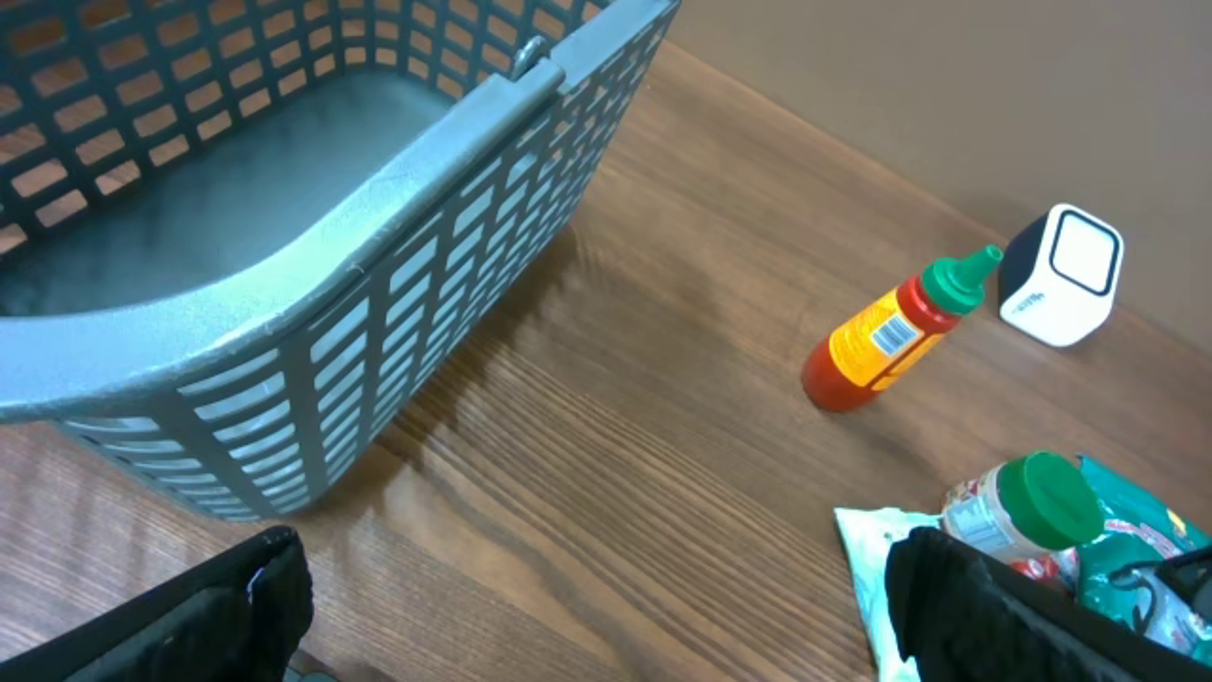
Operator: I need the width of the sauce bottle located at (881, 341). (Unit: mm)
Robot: It measures about 49 millimetres.
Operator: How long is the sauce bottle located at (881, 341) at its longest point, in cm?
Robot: I'd put the sauce bottle located at (881, 341) at 18.2 centimetres.
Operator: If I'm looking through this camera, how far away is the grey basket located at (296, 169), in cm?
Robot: Depth: 45.9 centimetres.
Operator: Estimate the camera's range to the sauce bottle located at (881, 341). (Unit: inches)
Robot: I'd say 17.6 inches.
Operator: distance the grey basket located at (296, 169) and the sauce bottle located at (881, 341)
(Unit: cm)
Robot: Just about 45.3 centimetres.
